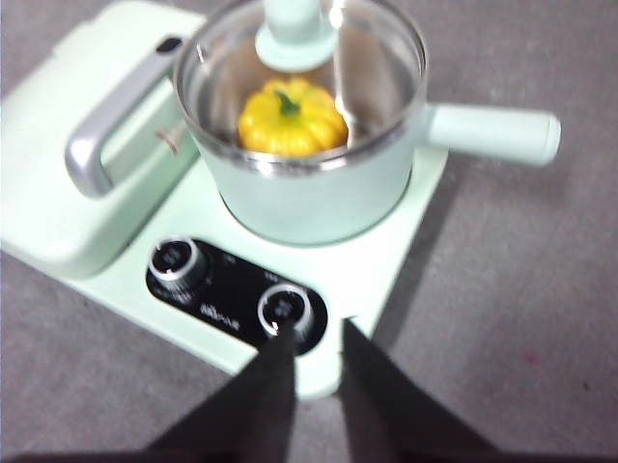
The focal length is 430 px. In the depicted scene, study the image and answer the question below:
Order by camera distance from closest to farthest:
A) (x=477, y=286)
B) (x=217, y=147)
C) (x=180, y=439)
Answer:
(x=180, y=439) < (x=217, y=147) < (x=477, y=286)

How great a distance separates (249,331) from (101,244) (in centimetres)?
12.0

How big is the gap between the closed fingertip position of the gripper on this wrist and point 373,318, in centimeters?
16.1

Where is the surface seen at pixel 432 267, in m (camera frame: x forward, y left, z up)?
(0.352, -0.093, -0.030)

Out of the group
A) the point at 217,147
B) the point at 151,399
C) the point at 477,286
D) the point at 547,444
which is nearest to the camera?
the point at 217,147

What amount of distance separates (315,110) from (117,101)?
13.4 cm

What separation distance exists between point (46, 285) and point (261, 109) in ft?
0.789

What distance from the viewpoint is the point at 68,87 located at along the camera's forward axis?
0.367m

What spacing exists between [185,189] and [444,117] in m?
0.199

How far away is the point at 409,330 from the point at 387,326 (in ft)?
0.054

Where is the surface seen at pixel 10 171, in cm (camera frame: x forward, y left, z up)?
(32.2, 22.6, 4.4)

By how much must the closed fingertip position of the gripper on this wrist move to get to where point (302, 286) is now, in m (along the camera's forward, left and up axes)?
(0.167, 0.010, -0.008)

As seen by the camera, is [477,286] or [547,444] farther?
[477,286]

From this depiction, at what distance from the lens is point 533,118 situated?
10.40 inches

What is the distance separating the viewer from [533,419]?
0.290 m

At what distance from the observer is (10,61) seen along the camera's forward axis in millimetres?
545

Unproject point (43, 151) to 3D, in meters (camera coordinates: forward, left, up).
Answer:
(0.329, 0.205, 0.059)

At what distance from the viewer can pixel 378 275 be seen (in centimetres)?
29.3

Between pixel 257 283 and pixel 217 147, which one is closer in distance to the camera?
pixel 217 147

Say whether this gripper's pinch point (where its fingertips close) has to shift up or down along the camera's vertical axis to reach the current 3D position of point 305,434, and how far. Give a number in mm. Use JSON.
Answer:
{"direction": "down", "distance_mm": 109}

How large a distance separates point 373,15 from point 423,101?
0.234 feet

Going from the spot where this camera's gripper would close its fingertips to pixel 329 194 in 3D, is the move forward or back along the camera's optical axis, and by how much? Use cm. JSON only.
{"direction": "forward", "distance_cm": 13.4}

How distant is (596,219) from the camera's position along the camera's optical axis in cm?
36.2

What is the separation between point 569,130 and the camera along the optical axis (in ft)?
1.352

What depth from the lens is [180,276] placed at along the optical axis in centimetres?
28.3

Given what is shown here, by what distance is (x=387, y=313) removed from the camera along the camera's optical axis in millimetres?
336
